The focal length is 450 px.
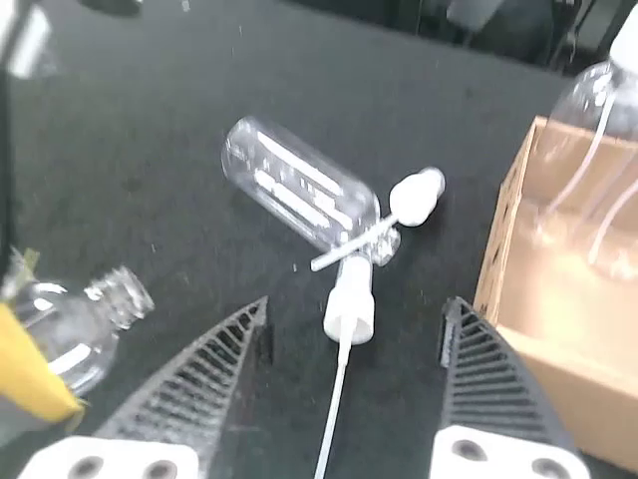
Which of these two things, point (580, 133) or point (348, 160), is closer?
point (580, 133)

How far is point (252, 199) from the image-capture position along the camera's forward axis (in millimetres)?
264

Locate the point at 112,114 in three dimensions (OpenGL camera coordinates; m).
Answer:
(-0.138, 0.082, -0.311)

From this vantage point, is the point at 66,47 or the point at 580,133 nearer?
the point at 580,133

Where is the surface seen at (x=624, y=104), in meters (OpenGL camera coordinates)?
(0.141, 0.059, -0.206)

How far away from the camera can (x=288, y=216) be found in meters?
0.256

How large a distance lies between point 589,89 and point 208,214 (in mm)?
202

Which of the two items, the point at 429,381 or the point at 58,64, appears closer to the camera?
the point at 429,381

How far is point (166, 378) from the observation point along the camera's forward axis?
9.2 centimetres

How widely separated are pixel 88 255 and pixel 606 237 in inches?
11.00

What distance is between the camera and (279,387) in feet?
0.648

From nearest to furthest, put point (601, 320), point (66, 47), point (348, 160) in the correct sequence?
1. point (601, 320)
2. point (348, 160)
3. point (66, 47)

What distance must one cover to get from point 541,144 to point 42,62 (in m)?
0.357

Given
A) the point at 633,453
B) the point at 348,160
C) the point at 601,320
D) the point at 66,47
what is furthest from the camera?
the point at 66,47

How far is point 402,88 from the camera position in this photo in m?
0.334

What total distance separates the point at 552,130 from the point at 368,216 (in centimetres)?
10.7

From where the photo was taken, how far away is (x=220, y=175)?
0.906ft

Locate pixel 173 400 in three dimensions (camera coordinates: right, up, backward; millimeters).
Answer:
(-27, -32, -88)

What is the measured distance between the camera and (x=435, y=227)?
25.3 centimetres

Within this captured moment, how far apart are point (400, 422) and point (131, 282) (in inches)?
5.68

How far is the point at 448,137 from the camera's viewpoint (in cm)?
30.1

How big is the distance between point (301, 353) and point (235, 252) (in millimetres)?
66

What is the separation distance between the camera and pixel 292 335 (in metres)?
0.212
